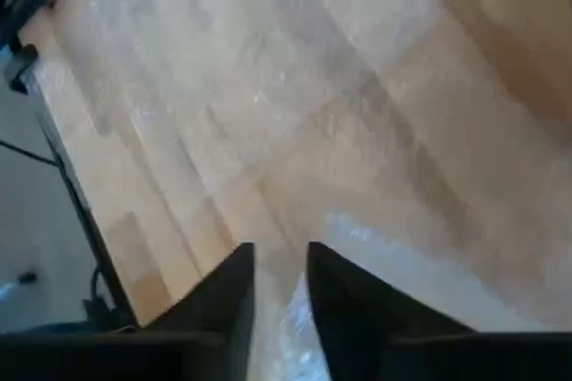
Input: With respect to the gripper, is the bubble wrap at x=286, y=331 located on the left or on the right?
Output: The answer is right.
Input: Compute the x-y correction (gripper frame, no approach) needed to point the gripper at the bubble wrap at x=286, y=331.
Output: Shift 0.02 m to the right and 0.16 m down.
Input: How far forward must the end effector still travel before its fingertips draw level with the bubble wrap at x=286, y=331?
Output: Around 0.15 m to go.
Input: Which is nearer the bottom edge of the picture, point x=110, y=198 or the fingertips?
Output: The fingertips are closer to the bottom edge than point x=110, y=198.
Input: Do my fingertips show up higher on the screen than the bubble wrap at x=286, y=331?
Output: Yes.
